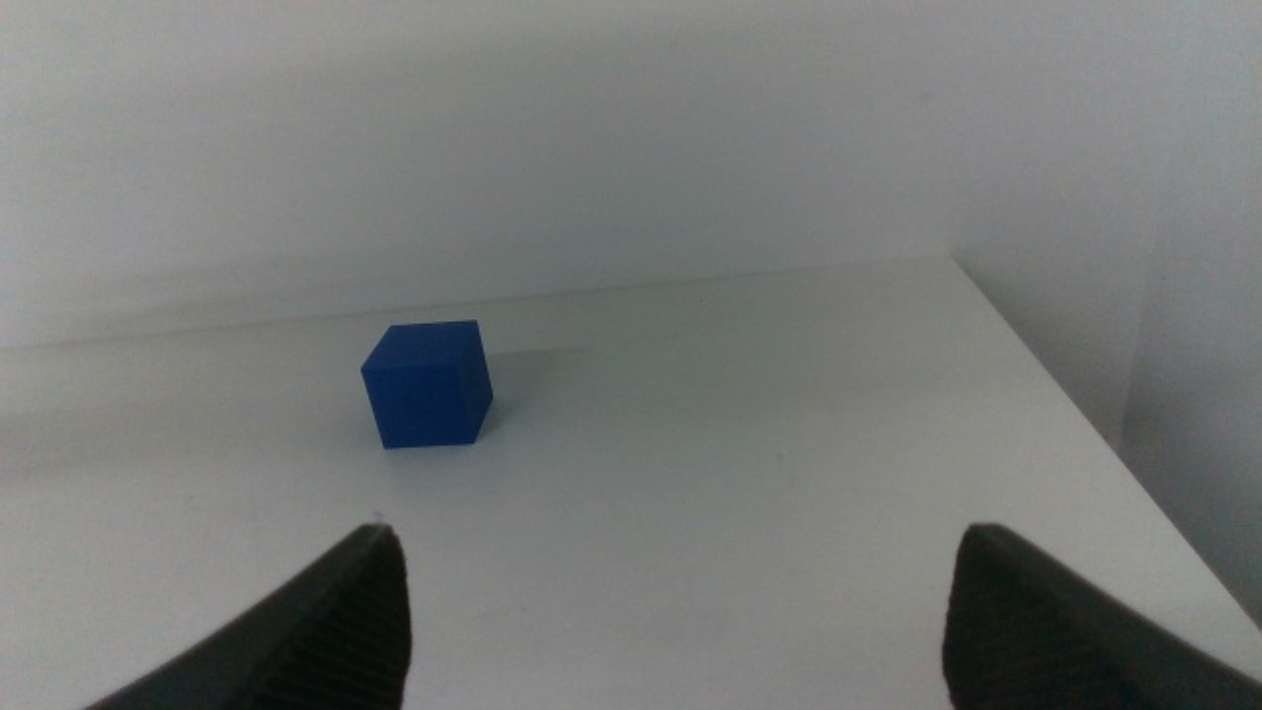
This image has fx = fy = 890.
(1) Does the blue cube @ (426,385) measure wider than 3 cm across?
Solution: yes
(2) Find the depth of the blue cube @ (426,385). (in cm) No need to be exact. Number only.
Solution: 47
